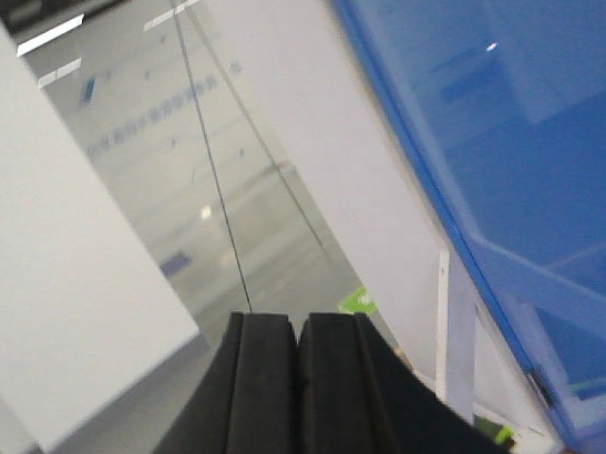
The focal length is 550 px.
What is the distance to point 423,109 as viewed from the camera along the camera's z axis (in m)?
1.033

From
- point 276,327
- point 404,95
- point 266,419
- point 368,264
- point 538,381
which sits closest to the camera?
point 266,419

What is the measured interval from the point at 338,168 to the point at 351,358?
1474 mm

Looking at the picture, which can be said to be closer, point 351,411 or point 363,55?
point 351,411

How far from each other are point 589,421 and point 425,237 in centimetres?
50.2

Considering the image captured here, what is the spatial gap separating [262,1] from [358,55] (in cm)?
22.0

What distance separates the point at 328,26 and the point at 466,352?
0.762 m

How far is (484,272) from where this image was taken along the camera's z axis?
1207 millimetres

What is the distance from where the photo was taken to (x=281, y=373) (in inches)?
3.60

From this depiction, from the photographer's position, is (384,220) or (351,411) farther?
(384,220)

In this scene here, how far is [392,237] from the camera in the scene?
4.926 feet

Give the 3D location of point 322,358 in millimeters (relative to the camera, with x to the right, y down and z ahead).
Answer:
(3, 22, 93)

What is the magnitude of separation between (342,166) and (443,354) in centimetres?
58.5

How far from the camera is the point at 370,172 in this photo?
138.2 cm

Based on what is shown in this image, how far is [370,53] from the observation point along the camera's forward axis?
1.075 meters

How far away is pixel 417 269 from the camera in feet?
4.783

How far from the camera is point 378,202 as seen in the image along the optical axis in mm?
1450

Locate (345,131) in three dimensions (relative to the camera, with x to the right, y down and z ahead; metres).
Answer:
(0.105, -0.240, 1.365)

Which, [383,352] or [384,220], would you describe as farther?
[384,220]

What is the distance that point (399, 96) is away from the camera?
107.6 cm

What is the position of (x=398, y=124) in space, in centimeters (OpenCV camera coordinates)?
(19.6, -21.2, 112.7)

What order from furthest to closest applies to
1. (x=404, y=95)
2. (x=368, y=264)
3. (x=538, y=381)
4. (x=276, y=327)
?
(x=368, y=264) → (x=538, y=381) → (x=404, y=95) → (x=276, y=327)
